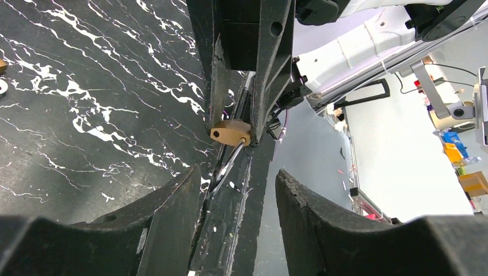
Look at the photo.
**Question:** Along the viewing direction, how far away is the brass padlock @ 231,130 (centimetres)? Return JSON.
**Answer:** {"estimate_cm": 18.5}

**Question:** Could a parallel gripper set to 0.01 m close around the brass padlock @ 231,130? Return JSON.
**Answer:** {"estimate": false}

